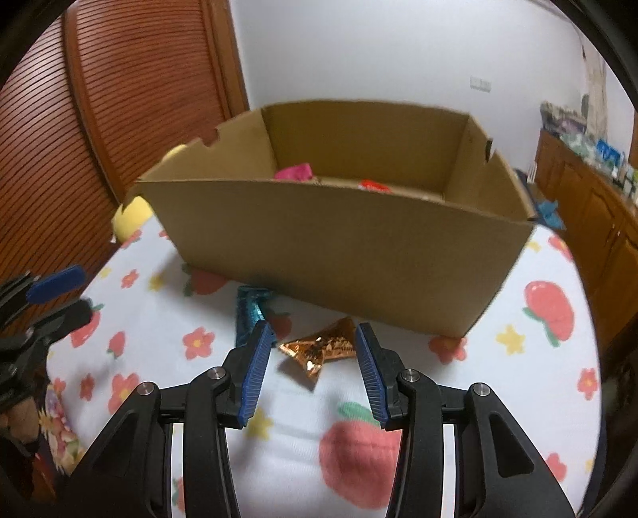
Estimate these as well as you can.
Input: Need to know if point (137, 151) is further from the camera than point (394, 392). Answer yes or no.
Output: Yes
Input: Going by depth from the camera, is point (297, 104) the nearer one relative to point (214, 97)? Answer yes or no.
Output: Yes
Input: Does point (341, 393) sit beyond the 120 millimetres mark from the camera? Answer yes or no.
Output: Yes
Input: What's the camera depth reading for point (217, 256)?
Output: 214 millimetres
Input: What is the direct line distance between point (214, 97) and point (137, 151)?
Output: 495 millimetres
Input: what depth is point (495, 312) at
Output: 174 millimetres
